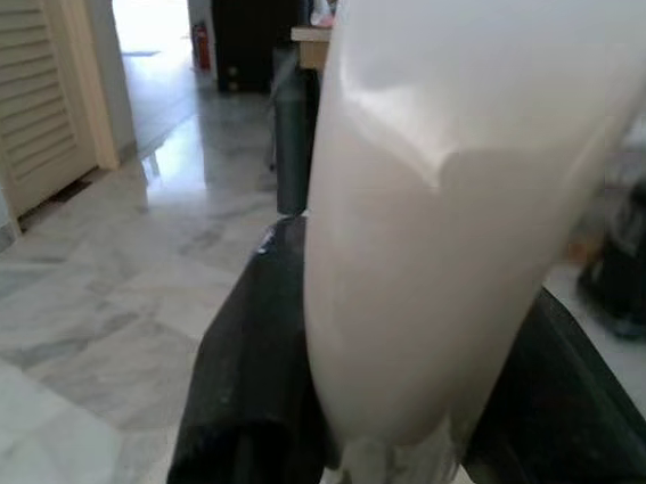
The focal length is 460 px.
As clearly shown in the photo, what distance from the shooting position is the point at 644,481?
0.235ft

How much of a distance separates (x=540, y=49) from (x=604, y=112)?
11mm

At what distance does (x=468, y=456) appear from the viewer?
0.247ft

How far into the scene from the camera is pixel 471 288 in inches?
2.67

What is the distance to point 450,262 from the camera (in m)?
0.066

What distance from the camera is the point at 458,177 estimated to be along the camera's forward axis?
59 millimetres

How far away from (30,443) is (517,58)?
1.118 m

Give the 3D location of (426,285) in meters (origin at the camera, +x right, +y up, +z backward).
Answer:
(0.016, -0.007, -0.070)

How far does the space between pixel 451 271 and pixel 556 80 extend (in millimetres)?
28

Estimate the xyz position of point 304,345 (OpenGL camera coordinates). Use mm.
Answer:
(-3, -15, -65)

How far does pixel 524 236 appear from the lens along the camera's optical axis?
63 millimetres

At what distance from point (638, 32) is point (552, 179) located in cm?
1.8

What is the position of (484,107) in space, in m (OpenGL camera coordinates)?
(0.019, 0.016, -0.056)

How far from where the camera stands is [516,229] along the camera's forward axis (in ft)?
0.203

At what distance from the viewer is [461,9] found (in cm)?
5.2

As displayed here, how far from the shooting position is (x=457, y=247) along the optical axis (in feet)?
0.212
